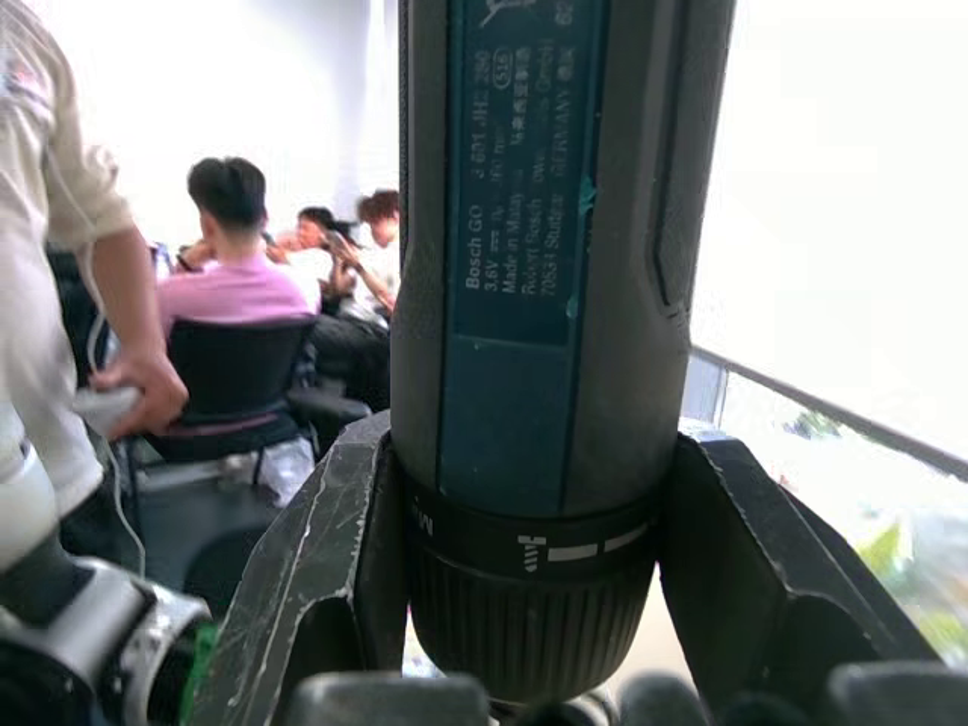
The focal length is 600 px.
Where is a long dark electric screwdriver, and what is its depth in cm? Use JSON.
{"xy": [560, 117], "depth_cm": 5.8}
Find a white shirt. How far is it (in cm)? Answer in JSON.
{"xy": [58, 197], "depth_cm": 77.0}
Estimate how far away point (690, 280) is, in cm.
6.8
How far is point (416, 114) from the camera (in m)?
0.063
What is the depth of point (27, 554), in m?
0.268
